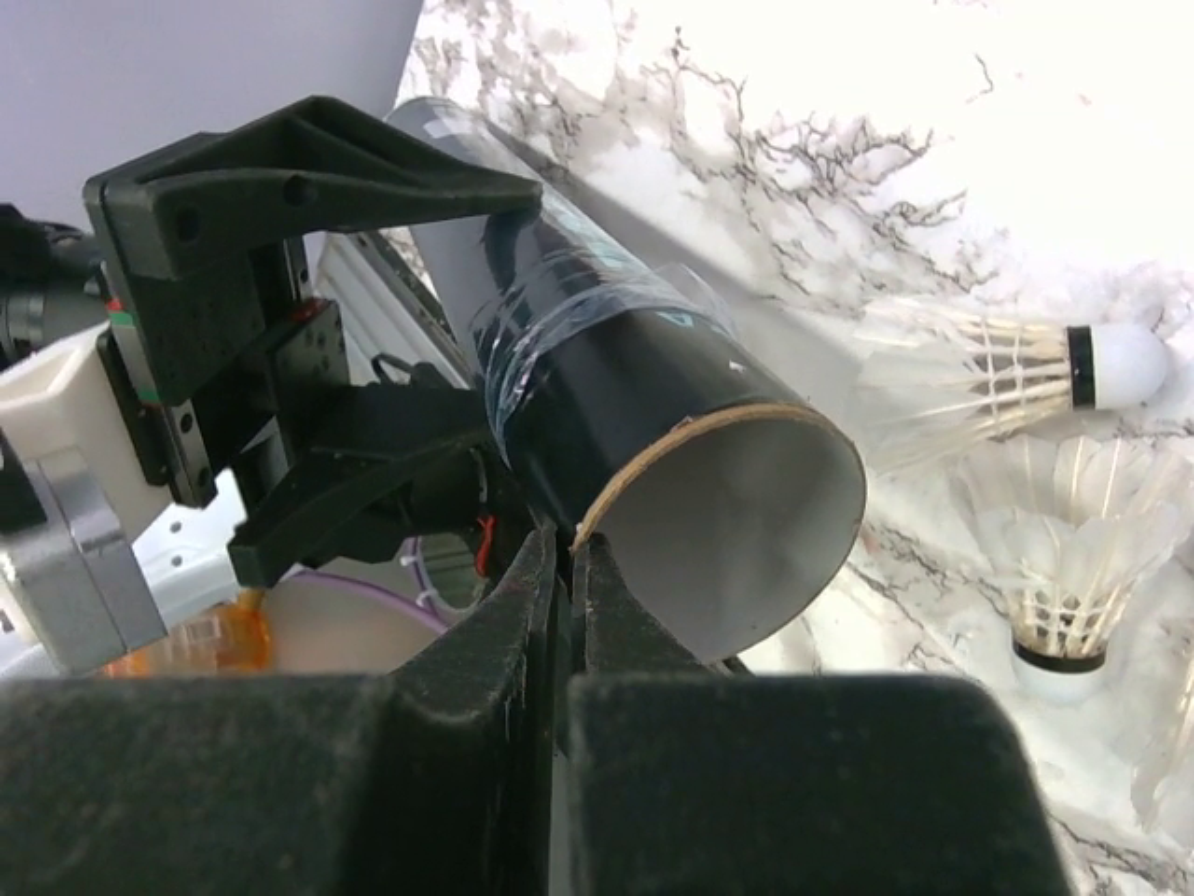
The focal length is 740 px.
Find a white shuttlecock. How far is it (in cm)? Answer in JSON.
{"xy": [1068, 527], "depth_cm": 19.6}
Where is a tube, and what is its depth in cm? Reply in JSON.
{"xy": [644, 430], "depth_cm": 13.5}
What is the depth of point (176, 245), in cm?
16.9
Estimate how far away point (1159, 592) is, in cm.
22.9
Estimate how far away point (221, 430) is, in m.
0.238
